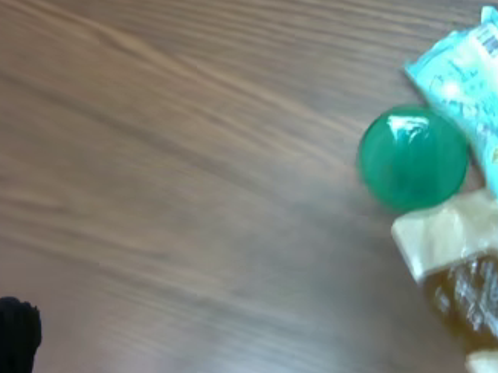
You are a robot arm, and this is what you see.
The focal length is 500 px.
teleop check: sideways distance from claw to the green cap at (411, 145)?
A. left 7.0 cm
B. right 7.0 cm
B. right 7.0 cm

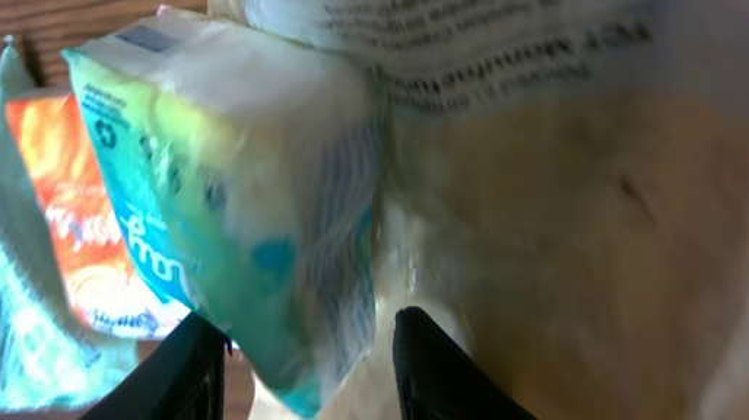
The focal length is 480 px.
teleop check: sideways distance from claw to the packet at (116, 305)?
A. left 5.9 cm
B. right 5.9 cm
A. left 5.9 cm

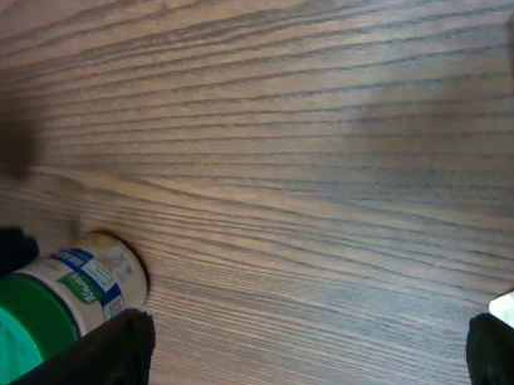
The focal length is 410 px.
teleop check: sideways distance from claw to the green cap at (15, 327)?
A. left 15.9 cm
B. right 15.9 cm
A. left 15.9 cm

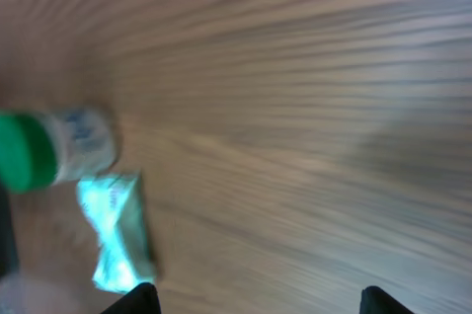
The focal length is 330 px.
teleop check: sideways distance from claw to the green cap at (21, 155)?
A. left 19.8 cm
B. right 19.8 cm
A. left 19.8 cm

